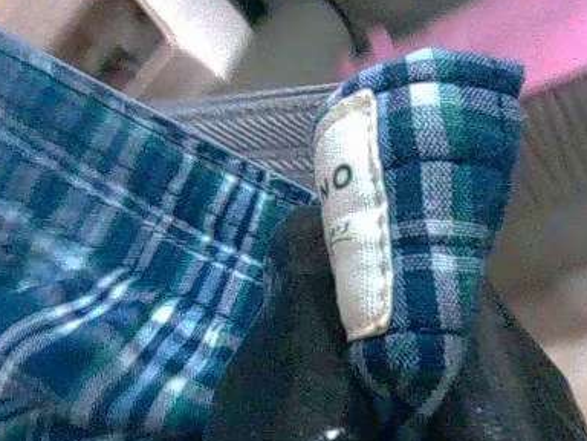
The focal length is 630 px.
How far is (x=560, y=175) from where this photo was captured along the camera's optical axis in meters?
0.806

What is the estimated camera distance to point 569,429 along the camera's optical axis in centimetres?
5.5

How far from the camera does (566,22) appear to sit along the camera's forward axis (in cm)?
78.9

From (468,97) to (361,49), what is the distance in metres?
1.133

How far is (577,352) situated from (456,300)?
3.224ft

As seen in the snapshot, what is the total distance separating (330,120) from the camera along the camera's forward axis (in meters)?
0.067

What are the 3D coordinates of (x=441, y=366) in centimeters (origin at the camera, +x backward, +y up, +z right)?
(-5.9, -1.4, 1.4)

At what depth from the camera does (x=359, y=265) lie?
0.203ft

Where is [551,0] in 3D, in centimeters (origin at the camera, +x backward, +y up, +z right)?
(-85.3, 31.4, 36.8)

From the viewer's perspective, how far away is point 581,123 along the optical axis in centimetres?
75.5

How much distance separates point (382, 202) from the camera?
6.2 centimetres

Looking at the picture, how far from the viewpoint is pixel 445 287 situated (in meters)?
0.060

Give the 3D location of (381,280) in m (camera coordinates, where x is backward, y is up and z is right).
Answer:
(-0.061, -0.006, 0.009)

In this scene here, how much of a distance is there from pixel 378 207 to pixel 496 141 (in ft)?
0.045

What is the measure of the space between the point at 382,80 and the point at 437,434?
0.117ft

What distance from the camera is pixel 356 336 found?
0.062 meters
